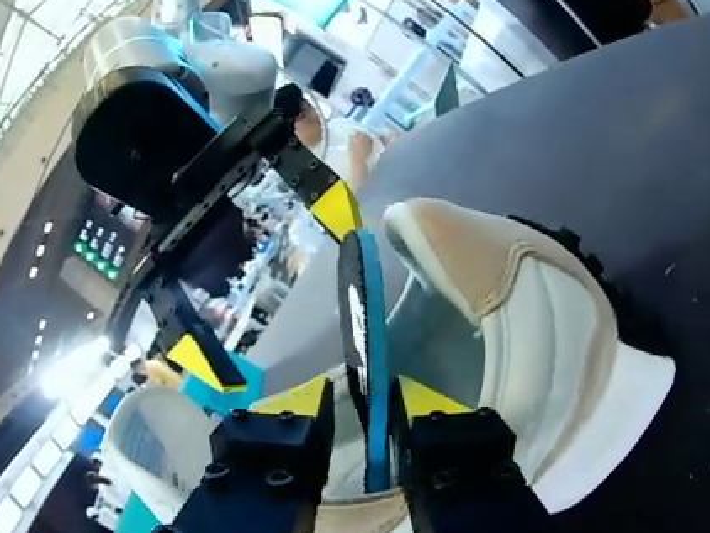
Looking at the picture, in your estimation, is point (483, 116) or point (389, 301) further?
point (483, 116)

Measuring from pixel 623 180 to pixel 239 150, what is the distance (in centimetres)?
22.8

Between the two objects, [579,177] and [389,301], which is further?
[389,301]

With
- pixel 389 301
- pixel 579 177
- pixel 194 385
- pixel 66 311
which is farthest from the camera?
pixel 66 311

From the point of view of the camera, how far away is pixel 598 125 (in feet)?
0.694

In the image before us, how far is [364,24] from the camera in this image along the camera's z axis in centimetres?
351.2

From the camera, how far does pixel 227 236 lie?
208 mm

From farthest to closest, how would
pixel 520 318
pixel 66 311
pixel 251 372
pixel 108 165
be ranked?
pixel 66 311 → pixel 251 372 → pixel 108 165 → pixel 520 318

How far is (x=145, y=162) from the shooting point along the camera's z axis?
161 mm

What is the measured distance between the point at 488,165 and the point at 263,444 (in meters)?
0.356

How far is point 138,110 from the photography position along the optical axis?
0.139m

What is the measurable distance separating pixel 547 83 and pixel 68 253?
737.7 cm

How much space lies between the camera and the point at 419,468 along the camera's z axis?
72mm

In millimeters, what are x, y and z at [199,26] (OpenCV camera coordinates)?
(-295, -439, 503)

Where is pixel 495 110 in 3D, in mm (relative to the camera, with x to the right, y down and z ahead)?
(187, -206, 414)

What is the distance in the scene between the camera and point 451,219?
0.095 meters

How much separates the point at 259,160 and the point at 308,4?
1.297m

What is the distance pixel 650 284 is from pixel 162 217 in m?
0.266

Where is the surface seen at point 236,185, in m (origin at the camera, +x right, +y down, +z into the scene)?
(-0.068, -0.046, 0.193)

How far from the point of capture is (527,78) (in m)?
0.374

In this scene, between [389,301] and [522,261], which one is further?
[389,301]

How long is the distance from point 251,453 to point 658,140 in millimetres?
253

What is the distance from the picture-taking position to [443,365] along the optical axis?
0.145 metres
